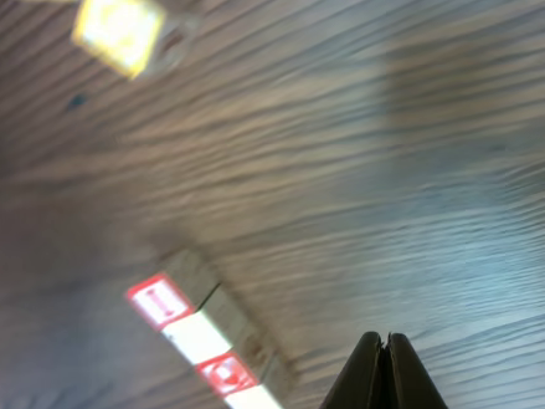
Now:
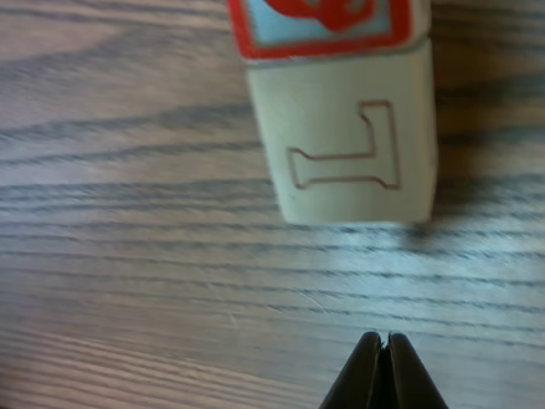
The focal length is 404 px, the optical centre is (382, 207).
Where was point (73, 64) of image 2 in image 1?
[174, 382]
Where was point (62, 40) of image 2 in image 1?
[169, 376]
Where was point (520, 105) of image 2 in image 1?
[315, 360]
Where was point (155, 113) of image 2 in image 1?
[206, 389]
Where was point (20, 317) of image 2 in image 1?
out of view
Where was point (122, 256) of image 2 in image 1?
out of view
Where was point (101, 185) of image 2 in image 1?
out of view
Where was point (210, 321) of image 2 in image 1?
out of view
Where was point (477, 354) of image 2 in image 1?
out of view
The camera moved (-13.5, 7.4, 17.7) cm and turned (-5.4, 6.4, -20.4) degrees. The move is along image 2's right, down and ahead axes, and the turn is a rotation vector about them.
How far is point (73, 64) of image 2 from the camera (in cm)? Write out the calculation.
Same point in image 1: (174, 382)
Lens distortion: small
With the camera's turn undone = (174, 382) rotated by (5.4, -6.4, 20.4) degrees = (76, 256)
Disparity in y = 256 - 64 = 192 px
Pixels from centre = 256 - 207 = 49 px
Depth = (focal length × move down - pixels from centre × move ahead) / disparity = (404 × 7.4 - 49 × 17.7) / 192 = (2989.6 - 867.3) / 192 = 2122.3 / 192 = 11.1 cm
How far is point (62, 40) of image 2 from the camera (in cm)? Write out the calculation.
Same point in image 1: (169, 376)
Lens distortion: small
With the camera's turn undone = (169, 376) rotated by (5.4, -6.4, 20.4) degrees = (72, 249)
Disparity in y = 249 - 40 = 209 px
Pixels from centre = 249 - 207 = 42 px
Depth = (focal length × move down - pixels from centre × move ahead) / disparity = (404 × 7.4 - 42 × 17.7) / 209 = (2989.6 - 743.4) / 209 = 2246.2 / 209 = 10.7 cm
